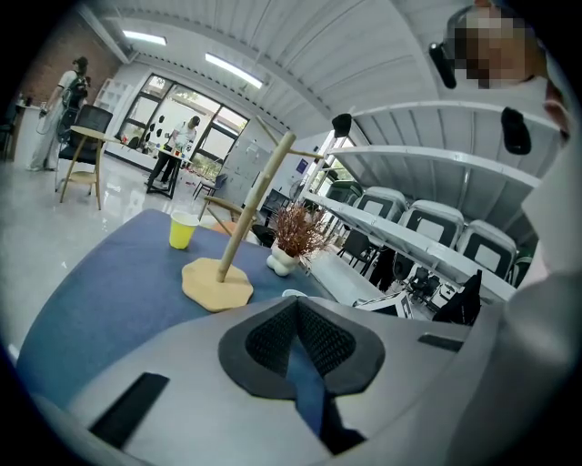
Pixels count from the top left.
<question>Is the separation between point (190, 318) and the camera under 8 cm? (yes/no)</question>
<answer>No</answer>
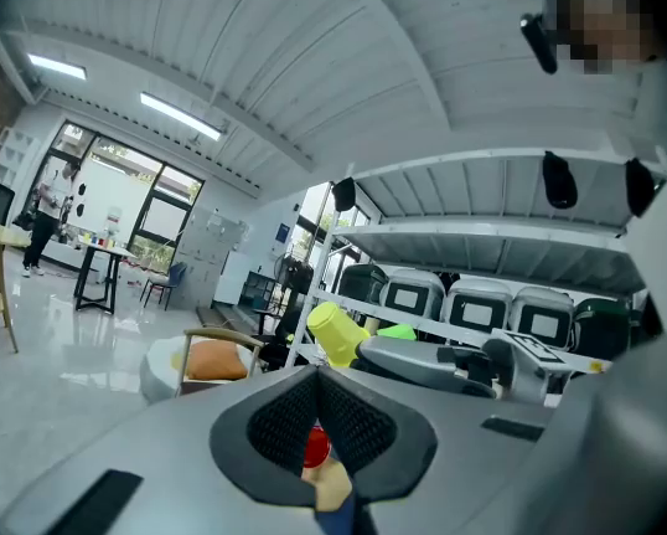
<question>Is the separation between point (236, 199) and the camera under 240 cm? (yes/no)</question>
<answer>No</answer>
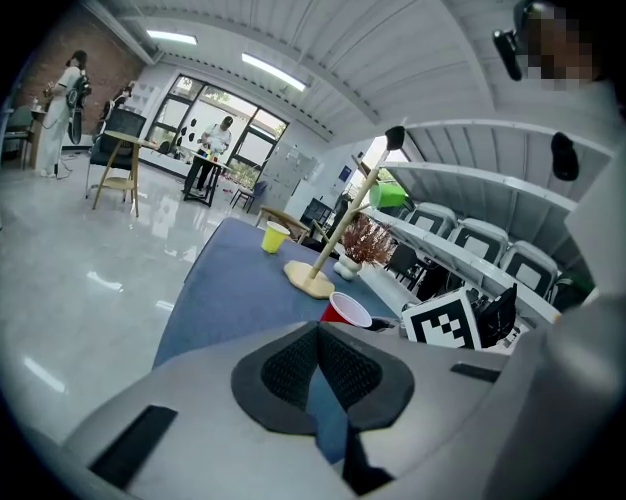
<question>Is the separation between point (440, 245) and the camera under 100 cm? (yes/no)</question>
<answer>Yes</answer>
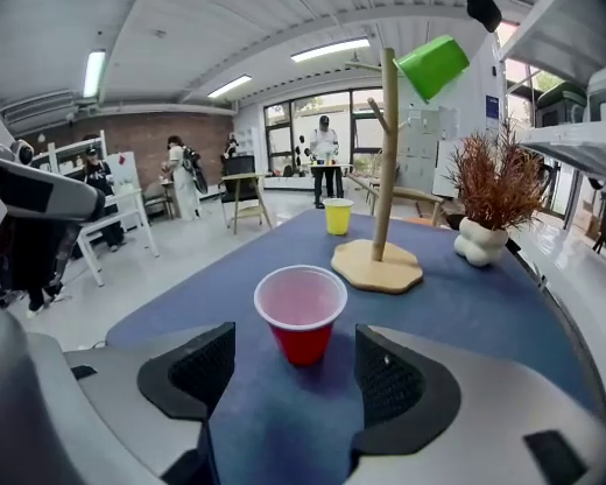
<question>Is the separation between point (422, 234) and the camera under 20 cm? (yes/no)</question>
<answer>No</answer>
